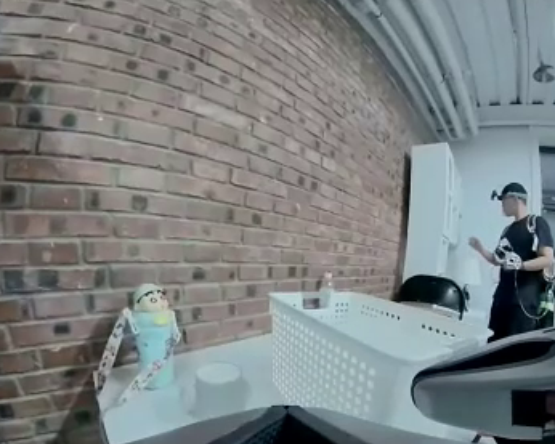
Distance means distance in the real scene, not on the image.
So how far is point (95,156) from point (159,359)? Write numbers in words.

nineteen inches

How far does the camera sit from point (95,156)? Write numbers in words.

nineteen inches

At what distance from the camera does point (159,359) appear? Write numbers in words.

sixteen inches

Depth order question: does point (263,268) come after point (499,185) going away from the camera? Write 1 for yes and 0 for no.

0

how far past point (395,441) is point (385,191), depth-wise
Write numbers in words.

fifty-seven inches

